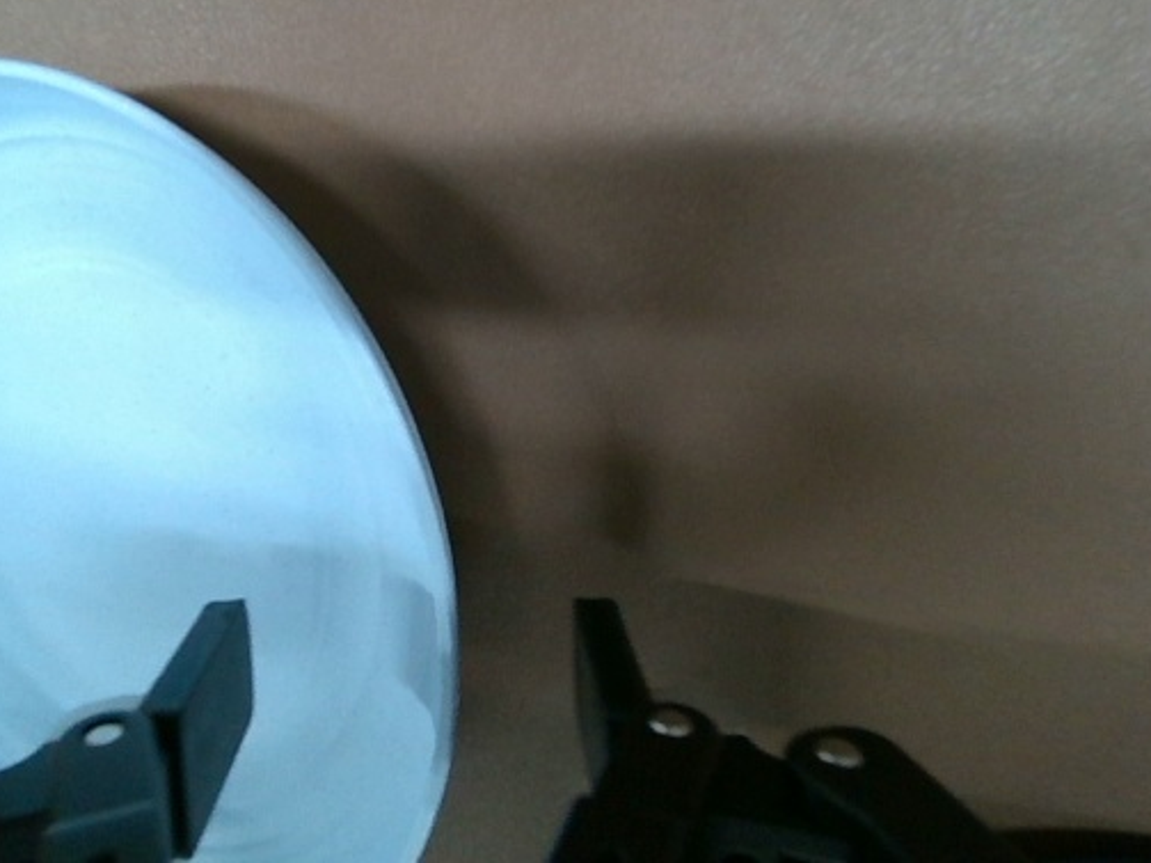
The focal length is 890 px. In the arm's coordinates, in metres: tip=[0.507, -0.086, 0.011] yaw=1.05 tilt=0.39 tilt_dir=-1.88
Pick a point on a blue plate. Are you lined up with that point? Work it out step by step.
Blue plate: pixel (76, 449)
Spot straight below the gripper: (418, 628)
Gap right in the picture ≈ -0.090 m
Gap up in the picture ≈ 0.021 m
Picture right, in the arm's axes = (cos(yaw), sin(yaw)) = (cos(1.05), sin(1.05)) = (0.498, 0.867)
Picture up, in the arm's axes = (-sin(yaw), cos(yaw)) = (-0.867, 0.498)
Move = gap right * picture right + gap up * picture up = -0.090 * (0.498, 0.867) + 0.021 * (-0.867, 0.498) = (-0.063, -0.068) m
New position = tip + move = (0.507, -0.086) + (-0.063, -0.068) = (0.444, -0.154) m
Length of the move = sqrt((-0.063)^2 + (-0.068)^2) = 0.093 m
Lined up (within 0.02 m)? 0.093 >= 0.02, so no
